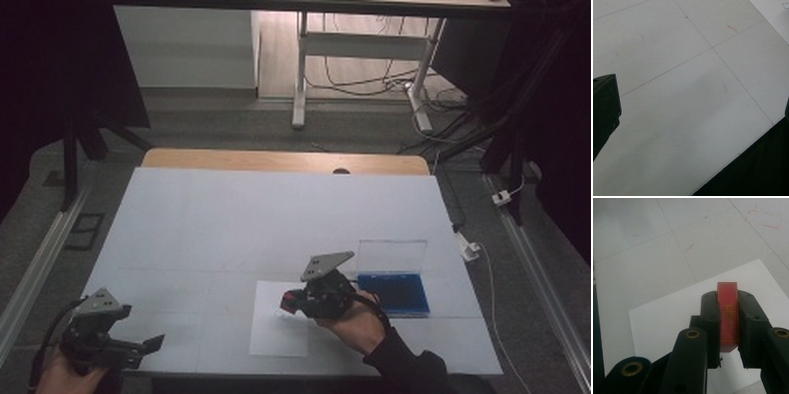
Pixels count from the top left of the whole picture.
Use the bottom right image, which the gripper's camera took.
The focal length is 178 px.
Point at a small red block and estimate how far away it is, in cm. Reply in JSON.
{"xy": [727, 316], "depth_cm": 9.2}
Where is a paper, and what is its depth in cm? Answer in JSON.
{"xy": [661, 316], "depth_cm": 17.4}
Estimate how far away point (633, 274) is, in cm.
20.4
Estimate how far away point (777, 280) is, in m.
0.177
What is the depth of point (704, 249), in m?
0.209
